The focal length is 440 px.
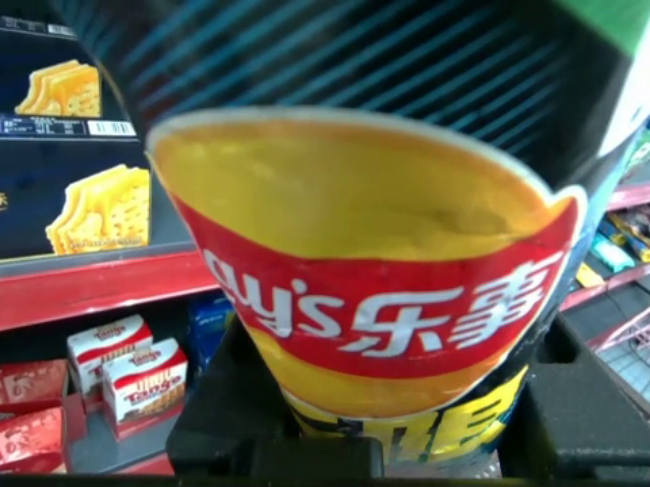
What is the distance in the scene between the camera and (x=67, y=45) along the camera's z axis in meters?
0.424

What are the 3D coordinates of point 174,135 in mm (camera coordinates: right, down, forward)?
(-14, -10, 43)

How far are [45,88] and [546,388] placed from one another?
0.502m

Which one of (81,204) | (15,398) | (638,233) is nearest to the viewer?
(81,204)

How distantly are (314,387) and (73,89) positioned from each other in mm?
484

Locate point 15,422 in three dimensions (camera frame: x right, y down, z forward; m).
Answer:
(-0.348, 0.203, 0.527)

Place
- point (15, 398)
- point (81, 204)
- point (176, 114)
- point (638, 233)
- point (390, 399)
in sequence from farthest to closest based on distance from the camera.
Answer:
point (638, 233) → point (15, 398) → point (81, 204) → point (390, 399) → point (176, 114)

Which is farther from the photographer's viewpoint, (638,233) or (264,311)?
(638,233)

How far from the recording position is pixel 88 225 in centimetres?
35.2

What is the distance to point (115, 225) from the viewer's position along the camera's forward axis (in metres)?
0.362

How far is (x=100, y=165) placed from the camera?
32.9cm

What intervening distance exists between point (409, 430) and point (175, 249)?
35.7cm

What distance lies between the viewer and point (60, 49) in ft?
1.394

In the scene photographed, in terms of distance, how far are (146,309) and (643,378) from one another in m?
1.595

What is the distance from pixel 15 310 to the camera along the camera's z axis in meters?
0.341

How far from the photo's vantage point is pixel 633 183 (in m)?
0.806

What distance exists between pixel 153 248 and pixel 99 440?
1.261 ft

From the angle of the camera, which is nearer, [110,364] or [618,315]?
[110,364]

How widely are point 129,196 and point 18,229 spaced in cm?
7.5

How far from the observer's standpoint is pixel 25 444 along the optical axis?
0.515 metres

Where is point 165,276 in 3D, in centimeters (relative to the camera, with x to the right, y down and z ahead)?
(-13.6, 2.8, 39.2)

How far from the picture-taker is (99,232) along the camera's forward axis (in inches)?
14.15

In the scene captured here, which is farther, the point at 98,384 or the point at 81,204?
the point at 98,384
